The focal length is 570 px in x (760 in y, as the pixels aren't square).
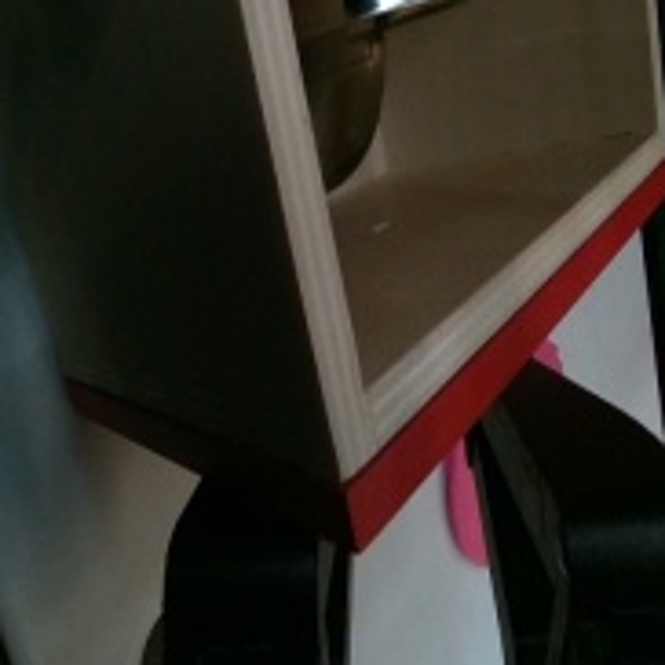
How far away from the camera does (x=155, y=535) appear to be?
0.484ft

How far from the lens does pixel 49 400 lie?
5.06 inches

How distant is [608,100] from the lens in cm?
12.3

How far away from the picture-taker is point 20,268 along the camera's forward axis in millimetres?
123

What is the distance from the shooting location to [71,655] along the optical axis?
137 mm

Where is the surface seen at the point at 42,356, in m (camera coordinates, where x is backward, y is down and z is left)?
(-0.127, 0.004, 0.062)

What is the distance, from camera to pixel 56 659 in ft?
0.444

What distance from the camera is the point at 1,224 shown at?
121mm

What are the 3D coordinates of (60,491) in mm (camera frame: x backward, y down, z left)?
(-132, 26, 59)

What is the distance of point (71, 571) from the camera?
0.444 feet

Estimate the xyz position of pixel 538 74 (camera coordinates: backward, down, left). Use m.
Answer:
(-0.132, -0.047, -0.050)

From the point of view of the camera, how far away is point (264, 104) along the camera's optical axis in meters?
0.054
